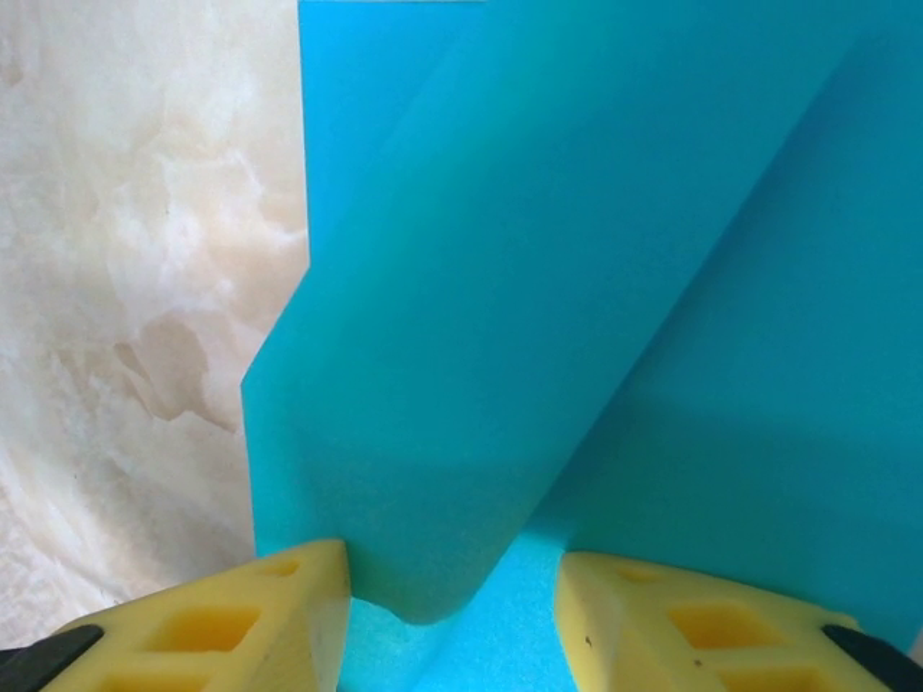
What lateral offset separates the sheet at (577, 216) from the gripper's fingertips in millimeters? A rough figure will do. Right by 13 millimeters
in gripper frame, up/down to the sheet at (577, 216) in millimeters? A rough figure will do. Up by 58 millimeters
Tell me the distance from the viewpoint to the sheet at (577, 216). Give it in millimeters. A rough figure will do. 65 millimeters
